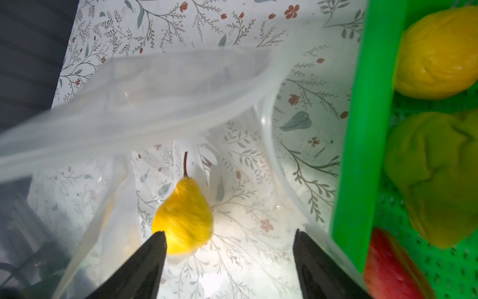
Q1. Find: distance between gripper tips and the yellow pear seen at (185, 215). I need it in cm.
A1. Right now, the yellow pear seen at (185, 215) is 6.3 cm from the gripper tips.

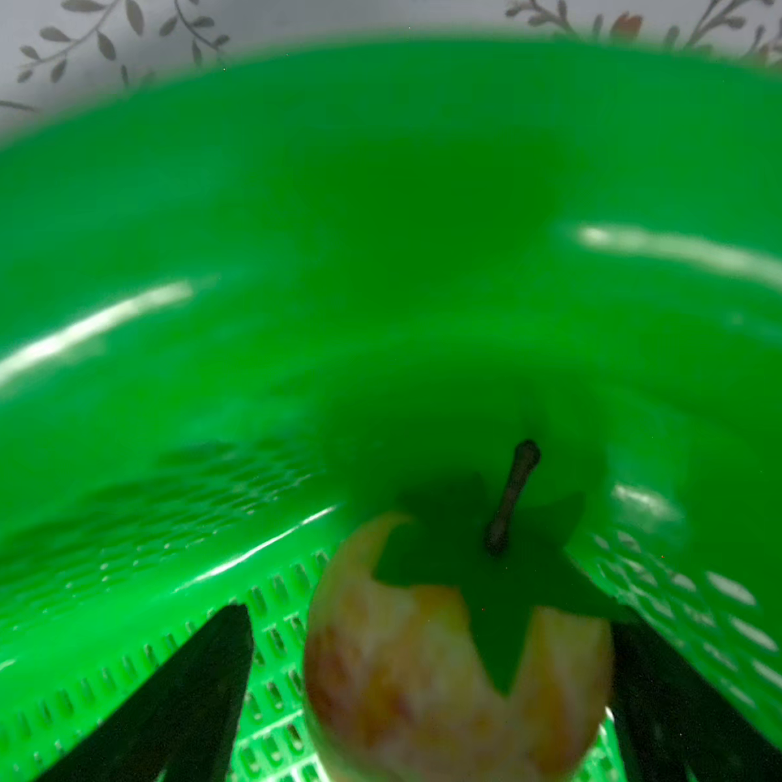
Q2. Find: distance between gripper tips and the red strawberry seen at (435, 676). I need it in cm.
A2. Right now, the red strawberry seen at (435, 676) is 2.7 cm from the gripper tips.

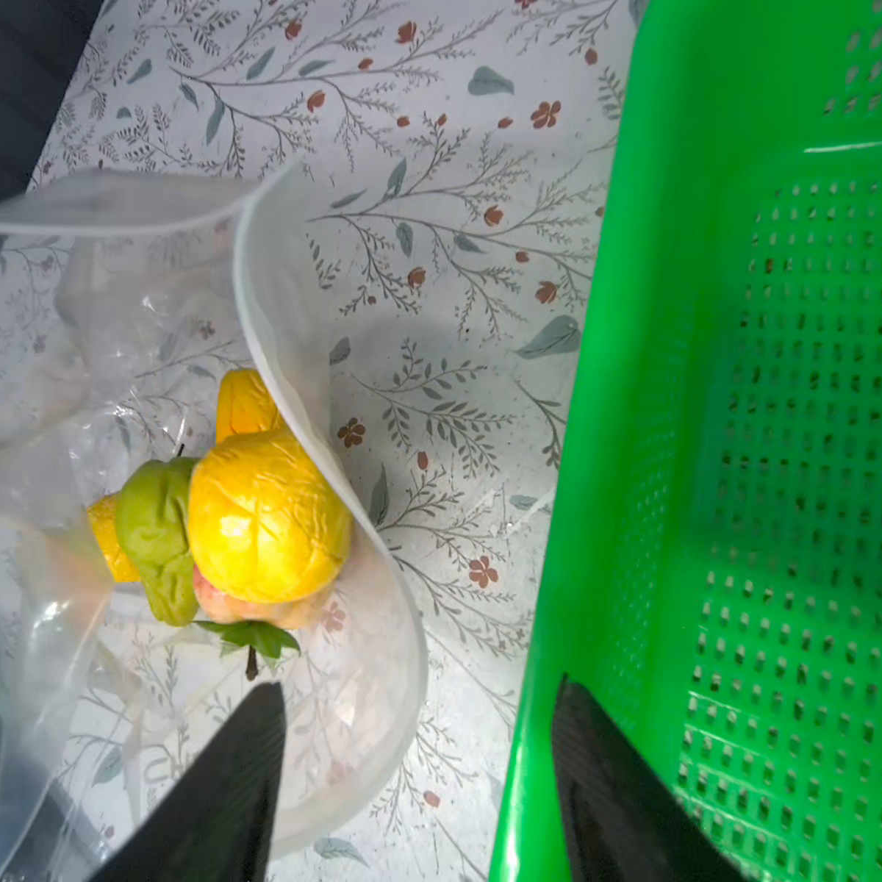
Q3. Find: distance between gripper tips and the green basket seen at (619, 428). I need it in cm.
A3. Right now, the green basket seen at (619, 428) is 9.1 cm from the gripper tips.

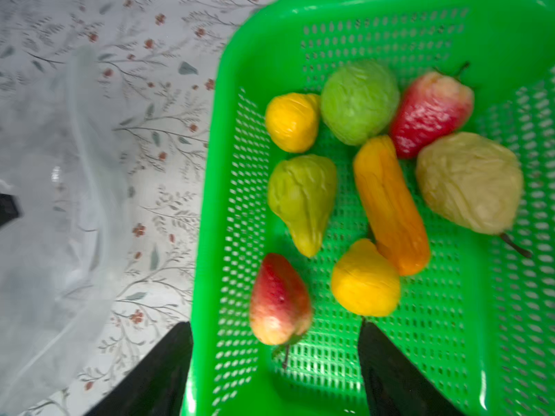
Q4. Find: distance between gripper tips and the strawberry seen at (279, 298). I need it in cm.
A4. Right now, the strawberry seen at (279, 298) is 10.1 cm from the gripper tips.

